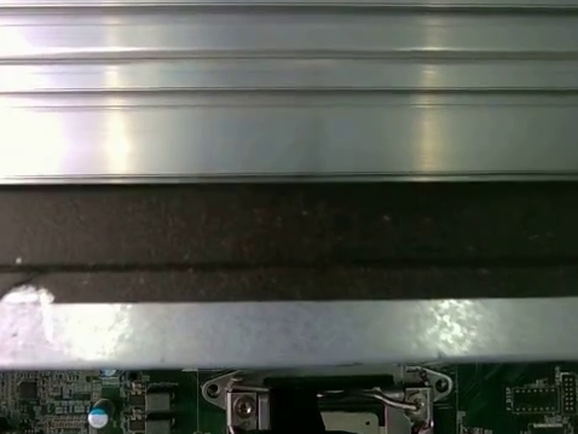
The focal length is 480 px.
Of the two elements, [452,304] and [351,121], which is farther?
[351,121]

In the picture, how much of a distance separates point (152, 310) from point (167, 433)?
16.3 centimetres

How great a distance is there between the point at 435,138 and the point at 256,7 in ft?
0.351

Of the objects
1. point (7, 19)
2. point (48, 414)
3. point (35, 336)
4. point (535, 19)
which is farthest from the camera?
point (535, 19)

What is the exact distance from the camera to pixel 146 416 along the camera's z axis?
0.188m

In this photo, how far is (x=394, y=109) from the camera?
0.236 metres

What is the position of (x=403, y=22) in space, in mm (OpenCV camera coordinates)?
(54, -93, 230)

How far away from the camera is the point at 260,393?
19.2 cm

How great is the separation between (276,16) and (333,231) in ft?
0.661

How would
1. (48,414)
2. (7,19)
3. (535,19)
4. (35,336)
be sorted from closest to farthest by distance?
(35,336)
(48,414)
(7,19)
(535,19)

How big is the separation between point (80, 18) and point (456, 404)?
0.790ft

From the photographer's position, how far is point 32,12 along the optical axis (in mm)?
215

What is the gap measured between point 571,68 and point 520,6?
4.0cm

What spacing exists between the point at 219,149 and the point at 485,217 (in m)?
0.192

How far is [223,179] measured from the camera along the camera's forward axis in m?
0.228

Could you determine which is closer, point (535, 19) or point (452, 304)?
point (452, 304)

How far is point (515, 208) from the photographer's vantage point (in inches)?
1.98

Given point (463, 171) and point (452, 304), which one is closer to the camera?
point (452, 304)

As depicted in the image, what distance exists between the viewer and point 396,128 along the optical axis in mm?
237

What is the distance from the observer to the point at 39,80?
21.9cm

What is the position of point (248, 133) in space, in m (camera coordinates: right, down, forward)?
(-0.020, -0.041, 0.232)

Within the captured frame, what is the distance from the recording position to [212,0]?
22.1 centimetres

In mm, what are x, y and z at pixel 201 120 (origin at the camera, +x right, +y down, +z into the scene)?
(-43, -47, 229)
